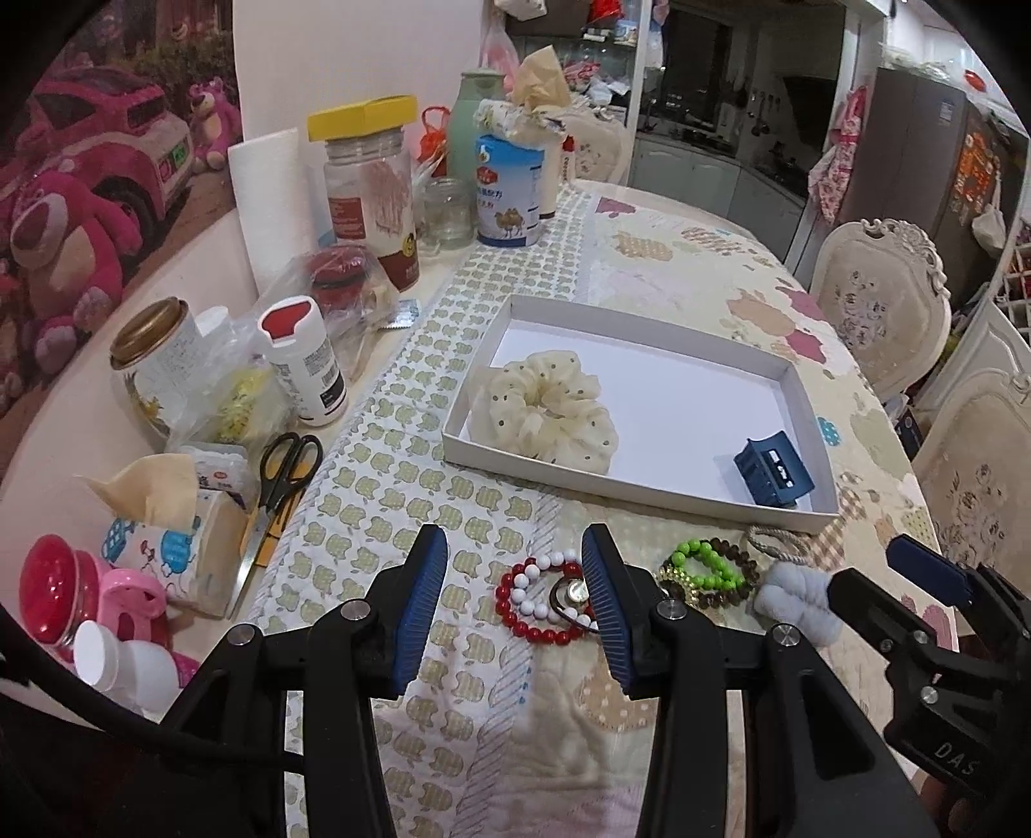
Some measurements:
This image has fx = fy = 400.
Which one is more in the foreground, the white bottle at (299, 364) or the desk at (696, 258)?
white bottle

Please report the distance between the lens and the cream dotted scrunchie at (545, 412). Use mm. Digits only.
311

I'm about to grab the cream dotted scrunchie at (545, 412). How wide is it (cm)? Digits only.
11.3

